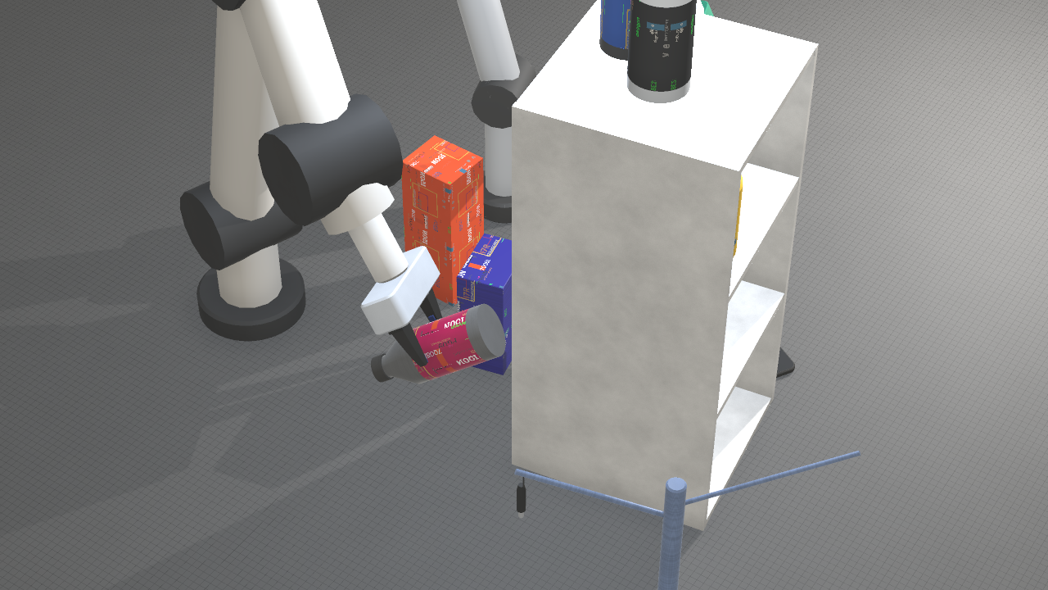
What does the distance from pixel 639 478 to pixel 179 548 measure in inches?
21.30

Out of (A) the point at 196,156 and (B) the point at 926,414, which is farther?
(A) the point at 196,156

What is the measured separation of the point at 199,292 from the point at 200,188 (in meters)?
0.173

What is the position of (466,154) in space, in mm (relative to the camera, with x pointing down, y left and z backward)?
(-179, 73, -2500)

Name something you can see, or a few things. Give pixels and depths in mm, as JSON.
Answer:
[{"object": "box", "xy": [443, 208], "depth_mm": 2489}]

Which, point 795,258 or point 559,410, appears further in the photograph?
point 795,258

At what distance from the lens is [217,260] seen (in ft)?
8.065

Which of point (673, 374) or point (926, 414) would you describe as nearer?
point (673, 374)

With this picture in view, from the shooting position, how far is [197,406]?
96.62 inches

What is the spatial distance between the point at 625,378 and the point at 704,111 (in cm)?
34.3

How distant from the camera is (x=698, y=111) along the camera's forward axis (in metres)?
2.019

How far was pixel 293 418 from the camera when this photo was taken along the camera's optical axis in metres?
2.440

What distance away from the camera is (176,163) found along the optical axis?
9.241ft

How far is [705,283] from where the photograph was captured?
2059 millimetres

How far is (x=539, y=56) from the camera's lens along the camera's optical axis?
3.016 m

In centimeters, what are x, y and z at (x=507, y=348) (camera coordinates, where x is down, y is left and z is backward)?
(6.8, 2.1, -248.3)

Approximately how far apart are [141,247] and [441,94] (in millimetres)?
532

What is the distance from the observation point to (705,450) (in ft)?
7.279
